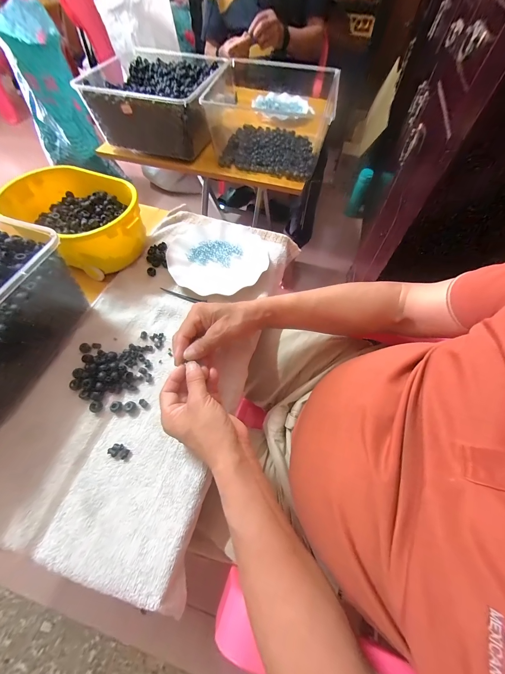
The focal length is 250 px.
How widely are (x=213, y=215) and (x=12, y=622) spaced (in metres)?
1.530

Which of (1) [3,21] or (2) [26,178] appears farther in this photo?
(1) [3,21]

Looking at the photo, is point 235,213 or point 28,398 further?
point 235,213

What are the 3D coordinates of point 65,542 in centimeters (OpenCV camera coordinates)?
(-21.1, 23.0, 28.5)

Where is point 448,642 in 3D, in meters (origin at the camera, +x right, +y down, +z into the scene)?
(0.121, 0.188, 0.156)

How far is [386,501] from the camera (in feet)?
0.702

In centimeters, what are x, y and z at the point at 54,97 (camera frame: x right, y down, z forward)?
(-79.8, -96.4, 102.1)

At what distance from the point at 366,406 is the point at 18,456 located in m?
0.430

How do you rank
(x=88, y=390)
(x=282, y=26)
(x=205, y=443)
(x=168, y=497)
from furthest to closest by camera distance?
(x=282, y=26), (x=88, y=390), (x=168, y=497), (x=205, y=443)

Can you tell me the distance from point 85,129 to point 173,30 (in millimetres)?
541

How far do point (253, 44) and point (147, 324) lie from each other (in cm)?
114.8

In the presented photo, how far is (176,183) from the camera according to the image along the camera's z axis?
1.404 meters

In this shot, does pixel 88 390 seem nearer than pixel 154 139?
Yes

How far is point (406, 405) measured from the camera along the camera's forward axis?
0.244 meters

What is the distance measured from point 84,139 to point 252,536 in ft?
5.398

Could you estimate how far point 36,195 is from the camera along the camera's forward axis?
47.7cm

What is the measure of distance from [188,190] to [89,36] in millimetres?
966

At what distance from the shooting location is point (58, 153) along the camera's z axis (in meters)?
1.268

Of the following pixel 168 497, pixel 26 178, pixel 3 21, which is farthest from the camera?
pixel 3 21

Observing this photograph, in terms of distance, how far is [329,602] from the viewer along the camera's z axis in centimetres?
22.3

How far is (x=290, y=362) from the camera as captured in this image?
462mm

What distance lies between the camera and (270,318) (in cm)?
36.5

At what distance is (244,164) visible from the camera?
674 mm
